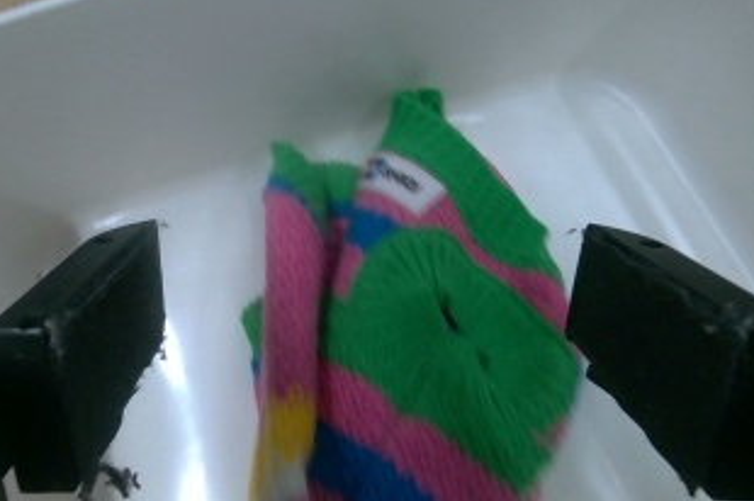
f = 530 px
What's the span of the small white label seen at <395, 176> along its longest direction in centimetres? 2.5 centimeters
